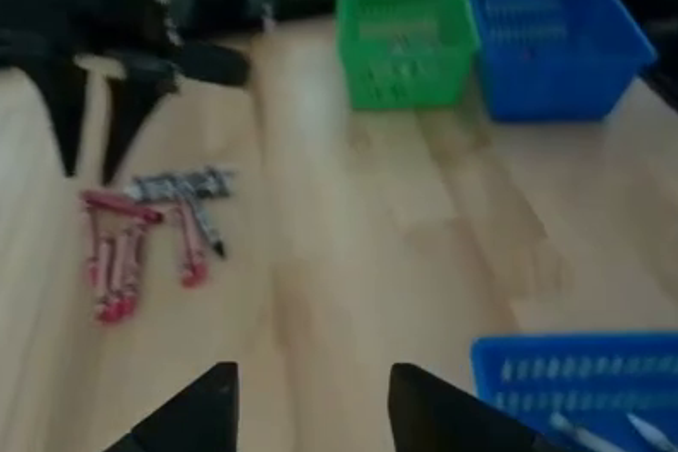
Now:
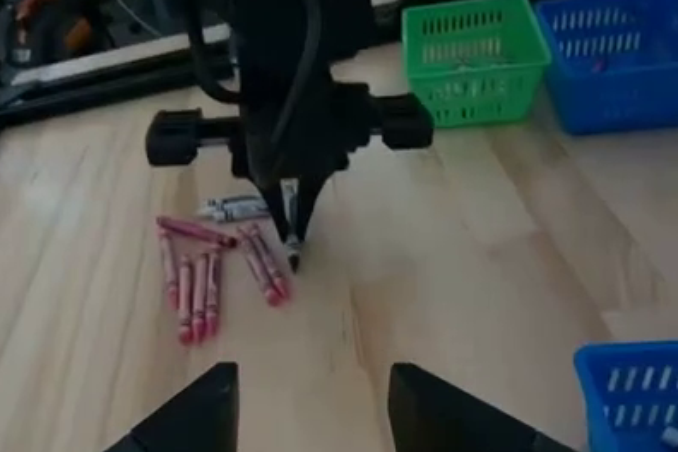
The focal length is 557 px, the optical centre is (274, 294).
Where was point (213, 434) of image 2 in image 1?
on the gripper
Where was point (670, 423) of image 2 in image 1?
[557, 409]
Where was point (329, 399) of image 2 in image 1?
[243, 382]
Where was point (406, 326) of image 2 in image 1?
[324, 309]
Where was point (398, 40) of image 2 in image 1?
[331, 12]
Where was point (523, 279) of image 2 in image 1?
[438, 266]
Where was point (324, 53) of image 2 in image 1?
moved
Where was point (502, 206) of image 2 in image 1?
[425, 191]
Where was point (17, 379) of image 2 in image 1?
out of view
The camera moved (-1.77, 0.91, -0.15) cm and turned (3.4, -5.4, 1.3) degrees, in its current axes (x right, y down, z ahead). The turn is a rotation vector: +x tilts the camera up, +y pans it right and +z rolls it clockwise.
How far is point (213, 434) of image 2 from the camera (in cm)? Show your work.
Same point in image 1: it moves with the camera, so can't triangulate
Depth ≈ 7.6 cm
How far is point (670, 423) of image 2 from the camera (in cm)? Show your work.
Same point in image 1: (557, 409)
Lens distortion: small
With the camera's turn undone = (557, 409) rotated by (-3.4, 5.4, -1.3) degrees = (635, 444)
Shift in x = 635 - 670 = -35 px
Pixels from centre = 635 - 274 = 361 px
Depth = (focal length × move right - pixels from centre × move ahead) / shift = (557 × (-1.77) - 361 × (-0.15)) / (-35) = (-985.89 - (-54.15)) / (-35) = -931.74 / (-35) = 26.6 cm
